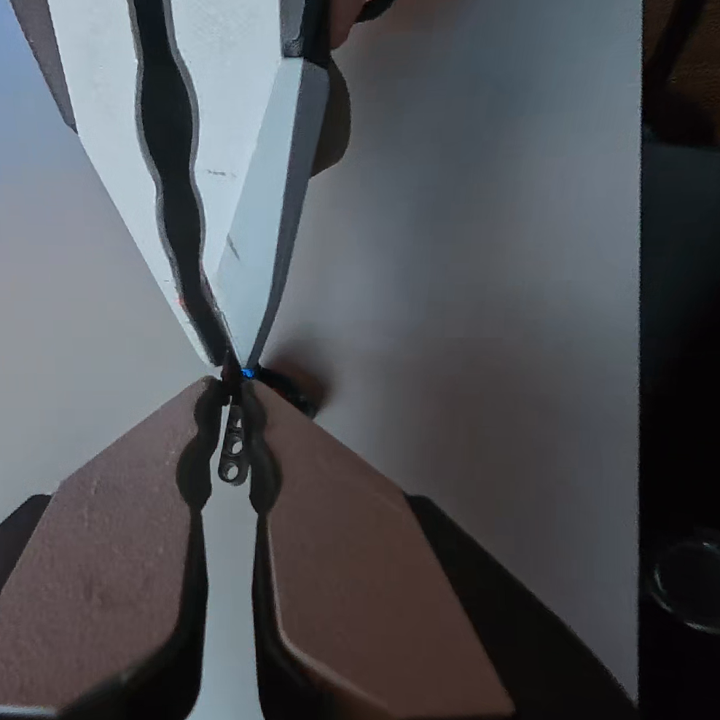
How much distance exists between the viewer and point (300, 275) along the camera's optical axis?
208 mm

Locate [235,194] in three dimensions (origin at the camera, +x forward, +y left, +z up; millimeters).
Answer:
(123, 27, 33)

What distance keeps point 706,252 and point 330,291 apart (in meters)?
0.193

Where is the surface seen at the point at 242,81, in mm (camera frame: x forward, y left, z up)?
(117, 24, 52)

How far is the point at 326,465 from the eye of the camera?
102 mm

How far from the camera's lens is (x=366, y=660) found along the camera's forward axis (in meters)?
0.067

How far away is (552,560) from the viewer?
0.171 m

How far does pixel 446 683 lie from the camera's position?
6.7cm

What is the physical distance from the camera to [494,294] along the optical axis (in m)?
0.201

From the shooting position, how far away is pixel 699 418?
0.762 ft

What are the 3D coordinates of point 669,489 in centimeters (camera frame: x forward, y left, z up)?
(21.9, -9.9, -4.5)

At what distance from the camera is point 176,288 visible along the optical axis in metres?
0.136

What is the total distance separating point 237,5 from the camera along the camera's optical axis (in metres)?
0.115
